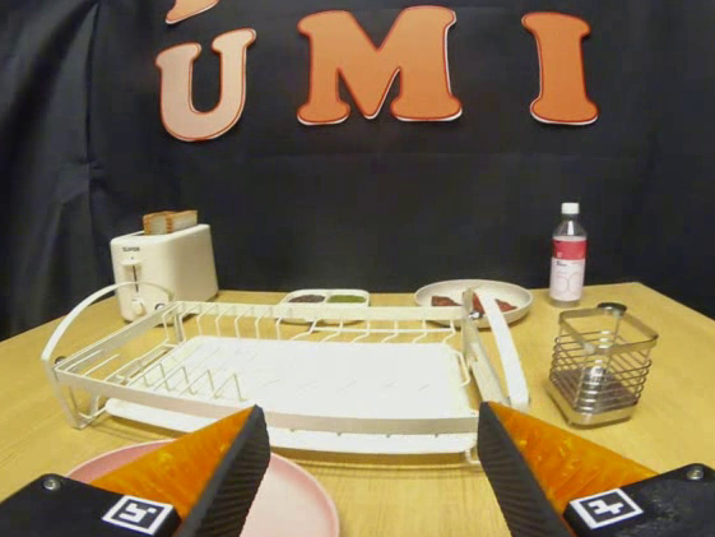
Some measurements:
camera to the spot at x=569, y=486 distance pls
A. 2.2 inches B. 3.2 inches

B. 3.2 inches

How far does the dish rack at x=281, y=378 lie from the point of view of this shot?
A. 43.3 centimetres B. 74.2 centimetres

A. 43.3 centimetres

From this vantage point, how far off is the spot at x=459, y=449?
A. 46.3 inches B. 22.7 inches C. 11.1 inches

C. 11.1 inches

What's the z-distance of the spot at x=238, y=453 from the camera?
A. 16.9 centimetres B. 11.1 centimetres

B. 11.1 centimetres

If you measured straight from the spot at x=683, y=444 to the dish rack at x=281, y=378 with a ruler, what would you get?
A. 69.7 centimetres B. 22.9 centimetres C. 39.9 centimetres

C. 39.9 centimetres

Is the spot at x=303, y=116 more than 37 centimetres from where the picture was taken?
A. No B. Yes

B. Yes

